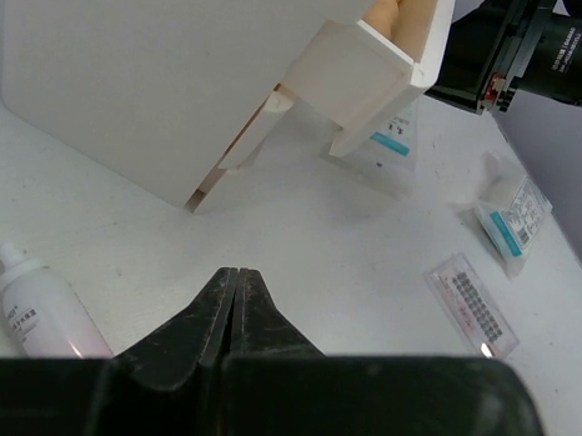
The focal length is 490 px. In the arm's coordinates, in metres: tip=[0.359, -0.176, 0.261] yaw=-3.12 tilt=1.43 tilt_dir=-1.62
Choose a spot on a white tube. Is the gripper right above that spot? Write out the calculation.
White tube: at (49, 322)
Spot straight below the gripper: (92, 406)
Offset right in the picture ≈ -0.040 m
Offset up in the picture ≈ 0.040 m
Picture right, in the arm's axes = (cos(yaw), sin(yaw)) = (cos(-3.12), sin(-3.12)) = (-1.000, -0.022)
Picture up, in the arm's axes = (-sin(yaw), cos(yaw)) = (0.022, -1.000)
Move = offset right * picture right + offset up * picture up = -0.040 * (-1.000, -0.022) + 0.040 * (0.022, -1.000) = (0.041, -0.039) m
Goal = tip + move = (0.359, -0.176) + (0.041, -0.039) = (0.400, -0.215) m
Distance to move = sqrt(0.041^2 + (-0.039)^2) = 0.057 m
Lined up (within 0.02 m)? 0.057 >= 0.02, so no
